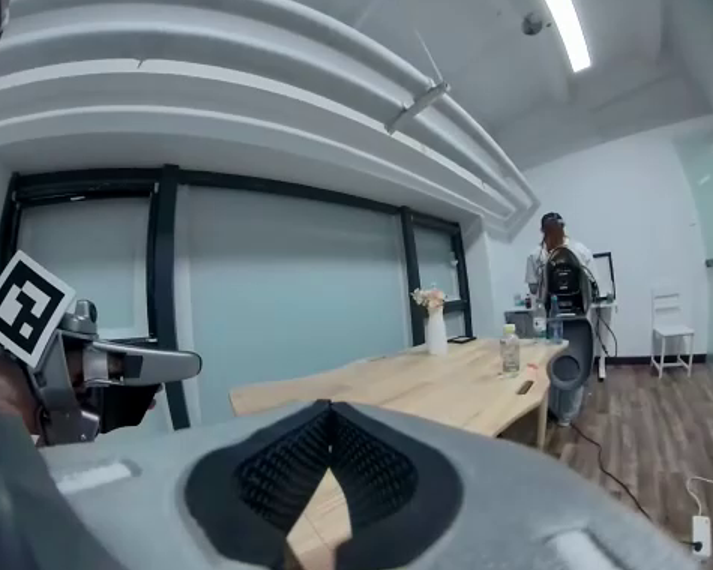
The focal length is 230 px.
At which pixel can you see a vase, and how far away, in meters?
[436, 321], 1.134 meters

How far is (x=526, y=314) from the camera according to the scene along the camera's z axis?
2482 mm

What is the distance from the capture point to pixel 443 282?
2436mm

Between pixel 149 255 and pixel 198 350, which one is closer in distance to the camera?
pixel 149 255

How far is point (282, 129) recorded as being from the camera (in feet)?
3.387

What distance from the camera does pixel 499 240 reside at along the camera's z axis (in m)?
2.807

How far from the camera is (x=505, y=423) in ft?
1.422

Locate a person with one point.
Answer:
(538,263)

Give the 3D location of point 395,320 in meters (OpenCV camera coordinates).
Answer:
(0.328, 0.292, 1.881)

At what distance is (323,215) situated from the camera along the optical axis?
1570 mm

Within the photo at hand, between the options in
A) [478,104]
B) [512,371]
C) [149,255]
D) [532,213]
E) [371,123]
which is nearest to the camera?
[512,371]

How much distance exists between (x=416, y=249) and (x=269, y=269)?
4.789 feet

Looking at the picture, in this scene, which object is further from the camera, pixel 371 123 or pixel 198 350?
pixel 371 123

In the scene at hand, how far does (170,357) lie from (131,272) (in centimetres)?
116.4

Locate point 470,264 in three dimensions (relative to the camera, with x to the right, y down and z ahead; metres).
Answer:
(1.351, -0.240, 2.588)

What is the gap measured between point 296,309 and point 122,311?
968 millimetres

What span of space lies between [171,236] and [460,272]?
9.013 feet

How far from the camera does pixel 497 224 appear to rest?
9.384ft

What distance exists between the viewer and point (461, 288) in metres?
2.623
